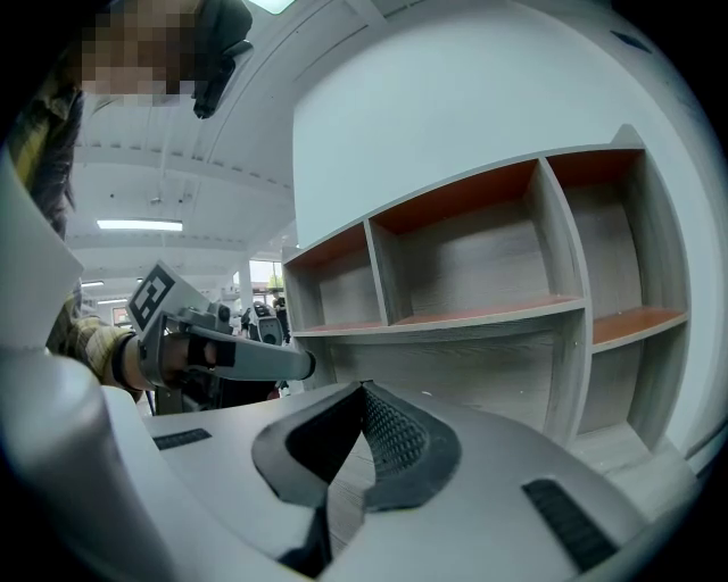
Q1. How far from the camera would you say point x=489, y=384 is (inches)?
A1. 11.9 inches.

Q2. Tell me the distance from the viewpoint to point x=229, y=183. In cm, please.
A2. 151.6 centimeters.

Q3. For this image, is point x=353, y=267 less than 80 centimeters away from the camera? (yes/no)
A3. Yes.

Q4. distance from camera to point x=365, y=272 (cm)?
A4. 48.2 centimeters.

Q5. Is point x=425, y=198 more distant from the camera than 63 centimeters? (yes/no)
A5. No.

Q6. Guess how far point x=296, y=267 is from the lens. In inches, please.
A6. 20.3 inches.

